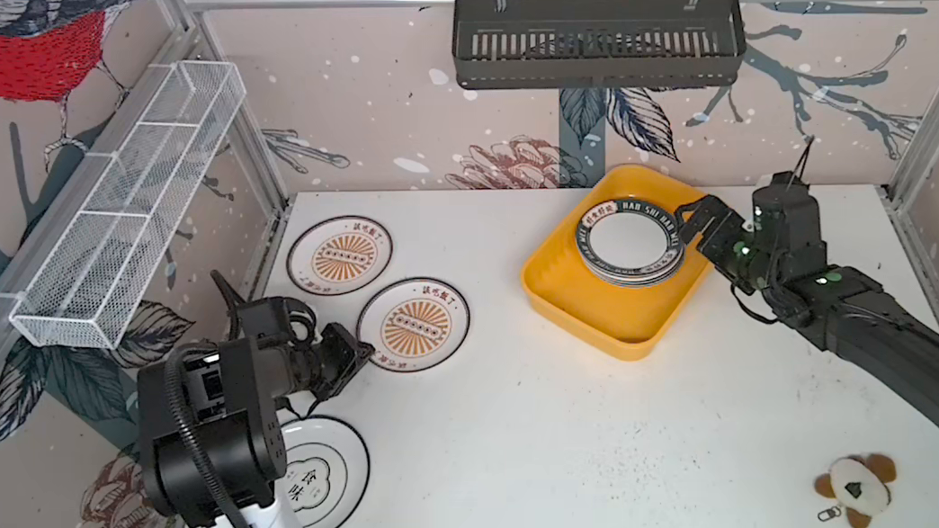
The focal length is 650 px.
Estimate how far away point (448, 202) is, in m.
1.25
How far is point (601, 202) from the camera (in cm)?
115.0
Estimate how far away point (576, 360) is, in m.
1.00
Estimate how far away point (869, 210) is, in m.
1.21
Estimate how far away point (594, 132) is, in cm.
117.5
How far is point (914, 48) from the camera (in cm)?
103.9
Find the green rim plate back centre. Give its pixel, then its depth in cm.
(618, 279), 105.1 cm
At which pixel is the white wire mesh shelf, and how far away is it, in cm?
(104, 244), 75.0 cm
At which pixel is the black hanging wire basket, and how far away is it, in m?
(530, 40), 0.952 m
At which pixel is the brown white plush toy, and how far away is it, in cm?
(860, 485), 84.5 cm
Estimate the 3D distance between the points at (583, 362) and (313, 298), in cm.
45.4
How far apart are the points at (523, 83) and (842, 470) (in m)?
0.68
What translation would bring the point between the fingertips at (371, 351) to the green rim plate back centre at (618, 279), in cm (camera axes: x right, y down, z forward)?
38.6, -11.0, 3.9
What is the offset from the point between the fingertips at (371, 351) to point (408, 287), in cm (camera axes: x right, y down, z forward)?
4.2, -9.5, 7.2
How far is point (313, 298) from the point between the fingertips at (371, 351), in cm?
14.8
